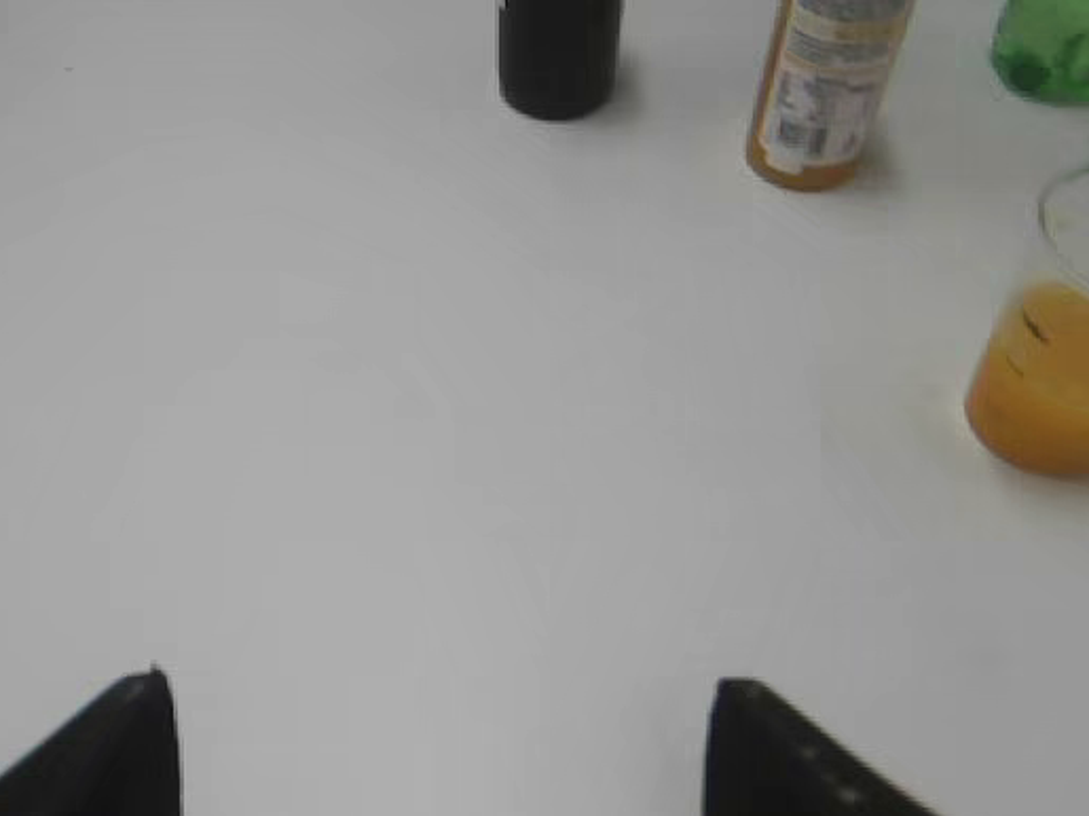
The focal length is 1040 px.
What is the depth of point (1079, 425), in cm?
36.4
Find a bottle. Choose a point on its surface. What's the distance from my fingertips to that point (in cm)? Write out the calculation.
Where the fingertips would meet: at (438, 779), depth ≈ 12.0 cm
Bottle: at (834, 47), depth ≈ 43.3 cm
Ahead = object depth − fingertip depth = 43.3 − 12.0 = 31.3 cm
Right of the fingertips ≈ 17.0 cm
Down from the fingertips ≈ -21.1 cm
Total distance = √(ahead² + right² + down²) = √(31.3² + 17.0² + (-21.1)²) = 41.4 cm
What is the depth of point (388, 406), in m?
0.426
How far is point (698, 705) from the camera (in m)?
0.345
